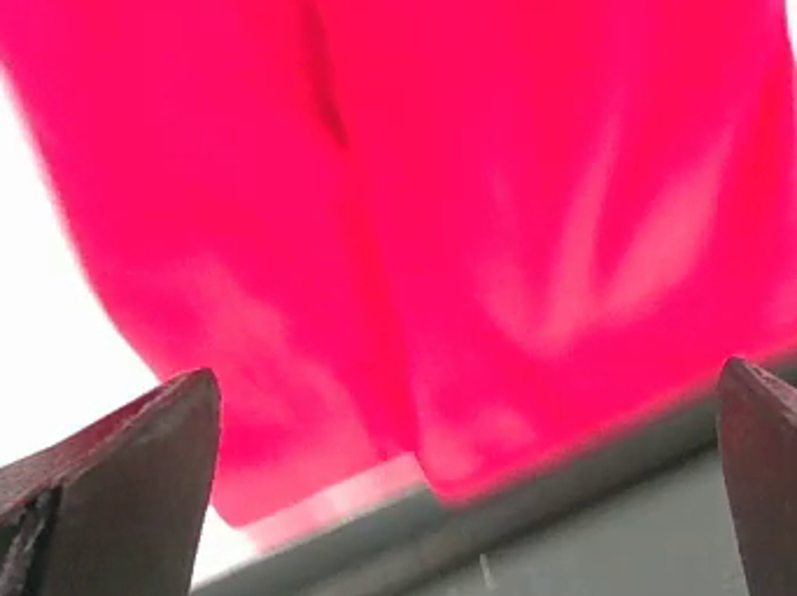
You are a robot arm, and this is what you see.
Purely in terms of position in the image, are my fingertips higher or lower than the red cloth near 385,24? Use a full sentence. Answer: The fingertips are lower in the image.
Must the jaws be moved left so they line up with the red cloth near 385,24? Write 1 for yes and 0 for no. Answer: 1
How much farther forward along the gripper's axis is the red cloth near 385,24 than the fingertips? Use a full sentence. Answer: The approach depth from the fingertips to the red cloth near 385,24 is about 102 mm.
